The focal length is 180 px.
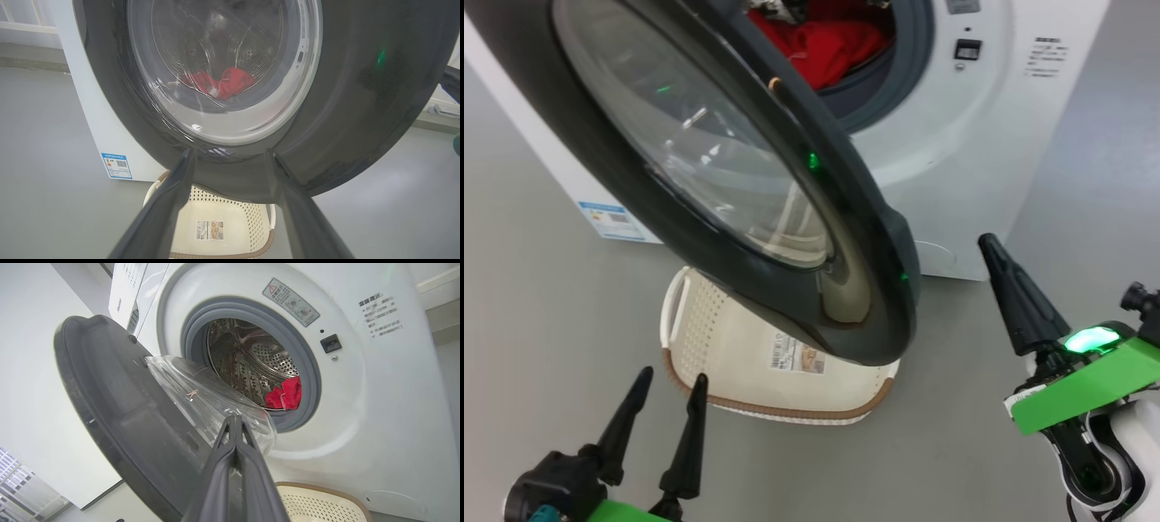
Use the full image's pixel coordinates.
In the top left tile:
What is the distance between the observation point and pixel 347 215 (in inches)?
24.30

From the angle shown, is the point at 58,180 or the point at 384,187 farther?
the point at 384,187

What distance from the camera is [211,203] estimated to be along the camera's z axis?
0.57 meters

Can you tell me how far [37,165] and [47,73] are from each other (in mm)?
742

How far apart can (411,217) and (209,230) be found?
79.5cm

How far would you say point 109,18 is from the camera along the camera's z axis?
278 mm

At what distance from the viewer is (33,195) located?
50.2 centimetres

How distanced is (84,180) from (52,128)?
0.34 m

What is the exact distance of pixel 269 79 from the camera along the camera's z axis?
1.313 ft

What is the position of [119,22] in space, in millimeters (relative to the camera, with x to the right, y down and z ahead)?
(-186, -177, 291)

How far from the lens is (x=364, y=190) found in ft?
2.37

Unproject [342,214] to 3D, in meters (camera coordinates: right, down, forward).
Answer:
(0.412, 0.318, 0.618)

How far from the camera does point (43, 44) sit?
957 millimetres

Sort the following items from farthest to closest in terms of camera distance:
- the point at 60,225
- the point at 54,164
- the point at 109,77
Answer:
the point at 54,164 → the point at 60,225 → the point at 109,77

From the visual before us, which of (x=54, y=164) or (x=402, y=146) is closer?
(x=54, y=164)

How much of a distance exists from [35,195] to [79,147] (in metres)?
0.21

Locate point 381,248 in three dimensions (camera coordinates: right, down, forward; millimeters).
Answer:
(502, 400, 537)

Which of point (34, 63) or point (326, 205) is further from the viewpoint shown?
point (34, 63)

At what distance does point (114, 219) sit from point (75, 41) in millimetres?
467

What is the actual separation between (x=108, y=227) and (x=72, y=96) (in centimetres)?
76.6

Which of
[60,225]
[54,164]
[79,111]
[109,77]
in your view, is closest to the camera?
[109,77]

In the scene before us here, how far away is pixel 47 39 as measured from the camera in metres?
0.94

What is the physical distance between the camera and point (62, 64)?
92.1cm
